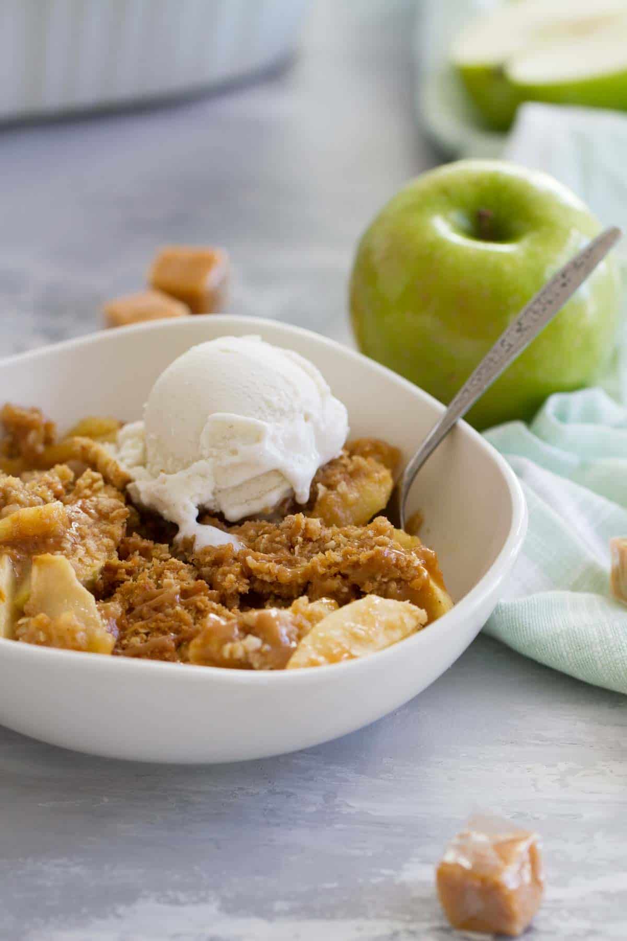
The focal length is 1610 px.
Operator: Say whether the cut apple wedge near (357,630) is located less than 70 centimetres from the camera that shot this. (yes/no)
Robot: Yes
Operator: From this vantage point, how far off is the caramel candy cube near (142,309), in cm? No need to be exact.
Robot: 51 centimetres
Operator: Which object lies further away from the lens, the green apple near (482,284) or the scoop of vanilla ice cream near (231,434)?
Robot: The green apple
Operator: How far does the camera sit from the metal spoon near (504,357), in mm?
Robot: 420 millimetres
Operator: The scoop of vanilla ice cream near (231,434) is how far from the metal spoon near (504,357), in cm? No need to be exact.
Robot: 8 centimetres
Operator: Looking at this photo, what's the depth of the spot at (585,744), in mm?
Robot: 379 millimetres
